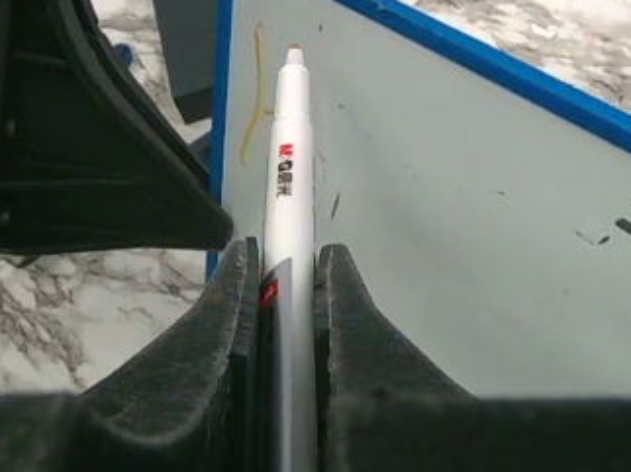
point (214, 300) distance from viewpoint: 116 millimetres.
point (61, 157) camera depth: 231 millimetres.
depth of the white marker located at (287, 159): 156 millimetres.
the whiteboard located at (543, 335) depth: 198 millimetres.
point (353, 130) depth (from camera): 214 millimetres.
distance to point (83, 118) minus distance to point (298, 212): 80 millimetres.
point (222, 93) range from camera: 241 millimetres.
